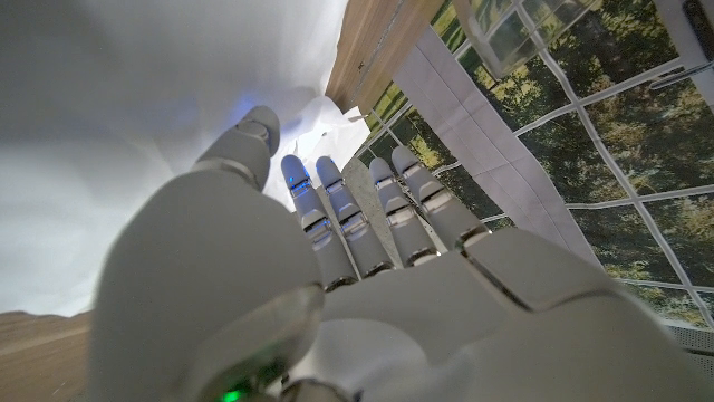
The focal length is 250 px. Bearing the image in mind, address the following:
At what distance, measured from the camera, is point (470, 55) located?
0.490 m

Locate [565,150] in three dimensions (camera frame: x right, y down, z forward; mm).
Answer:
(419, -102, 489)

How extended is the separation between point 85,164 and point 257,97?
79 millimetres

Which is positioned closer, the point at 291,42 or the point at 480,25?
the point at 291,42

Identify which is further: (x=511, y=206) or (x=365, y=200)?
(x=365, y=200)

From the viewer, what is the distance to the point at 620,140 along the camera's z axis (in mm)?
418

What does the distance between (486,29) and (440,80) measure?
1.445 feet

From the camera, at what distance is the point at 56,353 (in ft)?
0.558

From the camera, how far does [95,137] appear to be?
78 mm

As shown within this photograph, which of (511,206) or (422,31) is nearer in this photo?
(422,31)

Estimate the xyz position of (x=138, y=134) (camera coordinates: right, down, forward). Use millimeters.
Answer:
(-78, -24, 91)

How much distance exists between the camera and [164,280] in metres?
0.044

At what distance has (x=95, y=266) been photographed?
0.125m

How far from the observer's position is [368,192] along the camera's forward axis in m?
0.983

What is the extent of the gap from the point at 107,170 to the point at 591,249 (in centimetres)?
81.6

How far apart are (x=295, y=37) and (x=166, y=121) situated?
0.238 feet

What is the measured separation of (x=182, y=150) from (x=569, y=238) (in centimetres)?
78.4

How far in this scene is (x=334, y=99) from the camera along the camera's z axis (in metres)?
0.301

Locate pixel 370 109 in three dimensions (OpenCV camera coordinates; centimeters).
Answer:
(5.8, -26.8, 75.0)

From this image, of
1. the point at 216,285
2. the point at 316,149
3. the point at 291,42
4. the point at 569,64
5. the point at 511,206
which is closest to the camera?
the point at 216,285

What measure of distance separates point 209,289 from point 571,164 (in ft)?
2.153

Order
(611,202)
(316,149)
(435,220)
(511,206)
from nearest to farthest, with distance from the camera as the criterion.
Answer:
(435,220), (316,149), (611,202), (511,206)

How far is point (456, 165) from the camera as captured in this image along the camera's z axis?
0.691 meters
